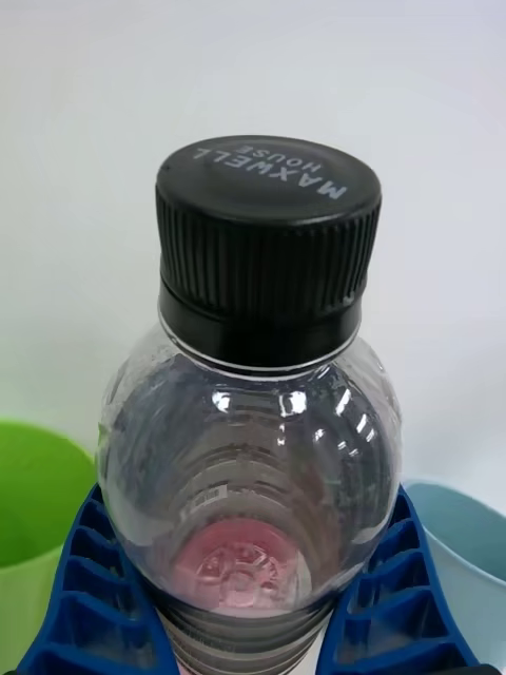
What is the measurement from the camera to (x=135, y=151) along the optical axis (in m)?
0.32

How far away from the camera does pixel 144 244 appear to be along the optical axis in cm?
34.6

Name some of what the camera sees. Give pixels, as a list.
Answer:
- clear shoulder (248, 463)
- black ribbed cap (268, 237)

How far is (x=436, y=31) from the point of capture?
34.9 centimetres

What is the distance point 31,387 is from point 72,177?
0.592ft

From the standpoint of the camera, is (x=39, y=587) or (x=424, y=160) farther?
(x=424, y=160)

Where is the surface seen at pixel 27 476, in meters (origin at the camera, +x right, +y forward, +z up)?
(-0.197, 0.362, -0.120)

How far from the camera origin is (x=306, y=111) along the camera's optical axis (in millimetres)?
345

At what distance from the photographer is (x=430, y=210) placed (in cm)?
39.9

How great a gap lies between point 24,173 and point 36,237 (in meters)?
0.05

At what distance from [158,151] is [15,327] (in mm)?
185

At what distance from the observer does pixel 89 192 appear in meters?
0.32

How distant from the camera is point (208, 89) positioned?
0.32m

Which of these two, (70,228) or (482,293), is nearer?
(70,228)

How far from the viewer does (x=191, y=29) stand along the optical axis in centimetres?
30.6

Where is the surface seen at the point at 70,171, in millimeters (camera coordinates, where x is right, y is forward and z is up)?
(-139, 316, 129)

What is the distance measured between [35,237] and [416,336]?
1.225 ft

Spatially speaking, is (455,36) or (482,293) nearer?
(455,36)
